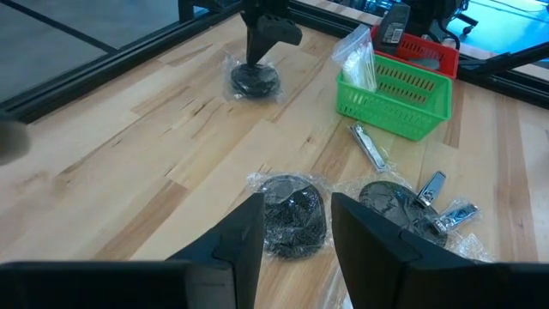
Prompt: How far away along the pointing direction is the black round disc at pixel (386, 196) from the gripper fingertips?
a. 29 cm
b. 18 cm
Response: b

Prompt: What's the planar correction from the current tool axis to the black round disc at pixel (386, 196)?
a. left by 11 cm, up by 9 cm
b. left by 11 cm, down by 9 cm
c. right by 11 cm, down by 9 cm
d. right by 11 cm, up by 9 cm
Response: c

